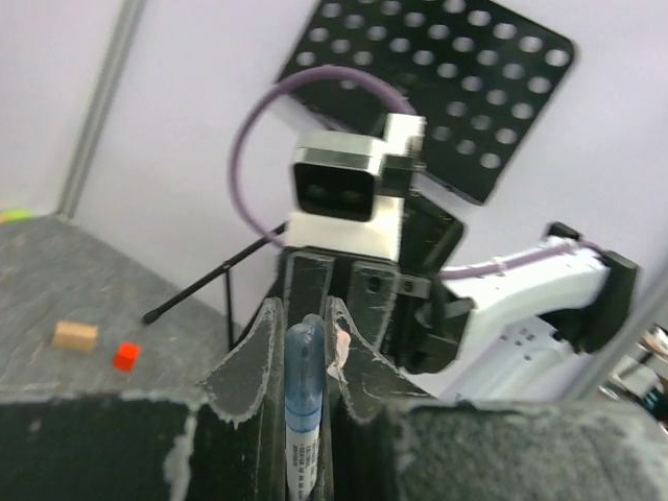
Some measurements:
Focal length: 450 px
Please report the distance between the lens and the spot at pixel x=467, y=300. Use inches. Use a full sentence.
The spot at pixel x=467, y=300 is at a depth of 14.5 in.
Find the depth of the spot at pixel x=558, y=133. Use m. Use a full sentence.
The camera is separated from the spot at pixel x=558, y=133 by 0.709 m.
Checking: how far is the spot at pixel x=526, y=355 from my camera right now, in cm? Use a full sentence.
The z-distance from the camera to the spot at pixel x=526, y=355 is 50.5 cm.
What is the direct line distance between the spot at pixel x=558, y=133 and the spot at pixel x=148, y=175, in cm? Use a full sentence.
The 3D distance between the spot at pixel x=558, y=133 and the spot at pixel x=148, y=175 comes to 72.7 cm.
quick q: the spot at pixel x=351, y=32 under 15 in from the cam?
no
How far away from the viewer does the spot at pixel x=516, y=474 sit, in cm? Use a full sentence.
The camera sees the spot at pixel x=516, y=474 at a depth of 3.1 cm.
